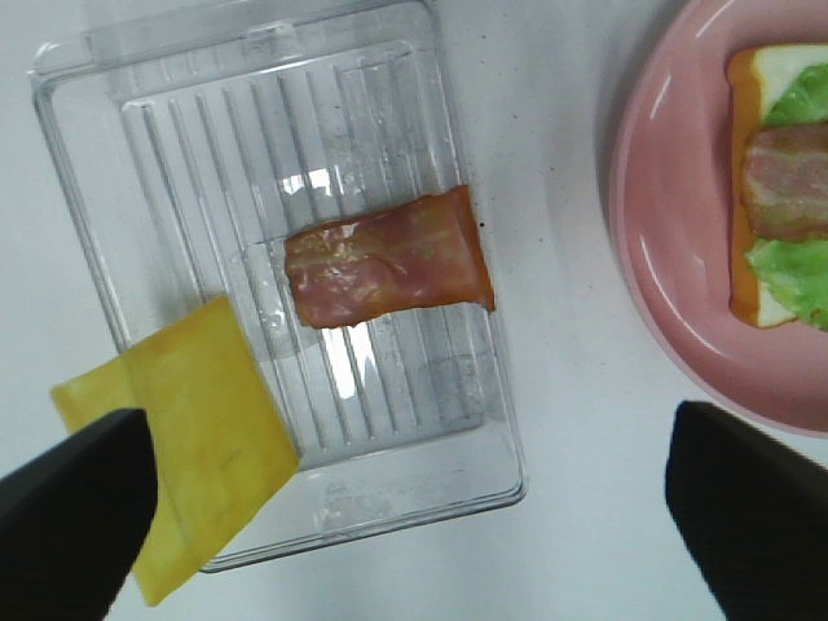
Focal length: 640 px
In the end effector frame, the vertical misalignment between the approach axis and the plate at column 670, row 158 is 26 mm up.
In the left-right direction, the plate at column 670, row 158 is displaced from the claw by 109 mm right.
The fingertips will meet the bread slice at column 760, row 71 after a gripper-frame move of 131 mm right, 61 mm up and 147 mm forward.
